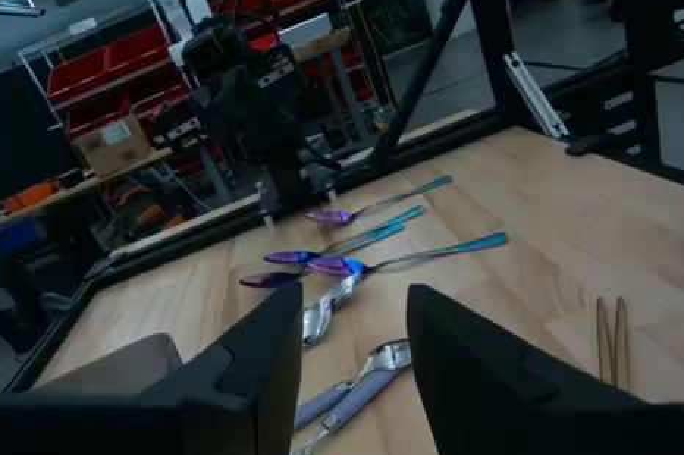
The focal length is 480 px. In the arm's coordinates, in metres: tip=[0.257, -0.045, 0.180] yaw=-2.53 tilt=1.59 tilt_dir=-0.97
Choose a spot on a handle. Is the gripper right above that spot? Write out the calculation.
Handle: pixel (328, 398)
Spot straight below the gripper: below the picture
Error right in the picture ≈ -0.066 m
Error up in the picture ≈ 0.198 m
Picture right, in the arm's axes = (cos(yaw), sin(yaw)) = (cos(-2.53), sin(-2.53)) = (-0.819, -0.574)
Picture up, in the arm's axes = (-sin(yaw), cos(yaw)) = (0.574, -0.819)
Move = error right · picture right + error up · picture up = -0.066 · (-0.819, -0.574) + 0.198 · (0.574, -0.819) = (0.168, -0.124) m
New position = tip + move = (0.257, -0.045) + (0.168, -0.124) = (0.425, -0.169) m
Distance to move = √(0.168² + (-0.124)²) = 0.209 m
Lined up (within 0.02 m)? 0.209 ≥ 0.02, so no
